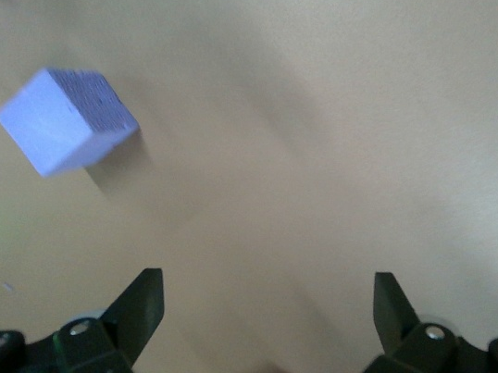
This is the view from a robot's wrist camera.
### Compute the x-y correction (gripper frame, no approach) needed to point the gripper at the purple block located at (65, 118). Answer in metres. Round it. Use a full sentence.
Move the gripper 0.16 m to the left and 0.08 m up.

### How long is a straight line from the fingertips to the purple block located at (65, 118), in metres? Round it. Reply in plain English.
Straight-line range from the fingertips to the purple block located at (65, 118): 0.20 m.

